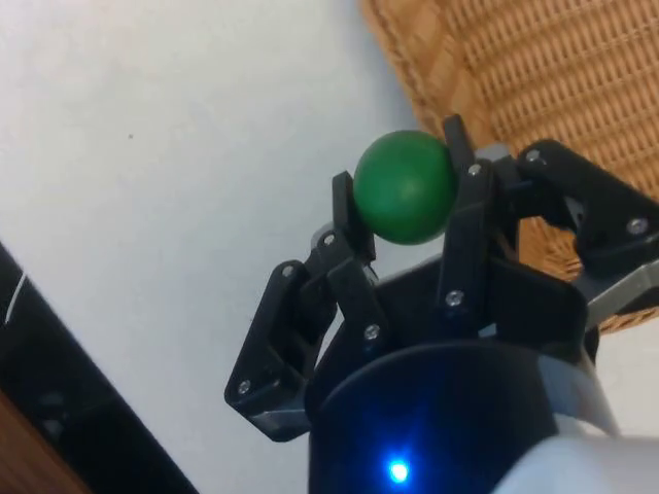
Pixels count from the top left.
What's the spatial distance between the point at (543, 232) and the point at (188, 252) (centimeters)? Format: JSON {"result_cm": 27.7}
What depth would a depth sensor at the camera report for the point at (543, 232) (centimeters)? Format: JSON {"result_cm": 43.5}
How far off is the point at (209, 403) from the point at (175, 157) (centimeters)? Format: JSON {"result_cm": 27.3}
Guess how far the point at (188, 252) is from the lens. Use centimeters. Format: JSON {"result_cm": 51.7}
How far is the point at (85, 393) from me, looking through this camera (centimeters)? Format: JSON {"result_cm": 65.1}
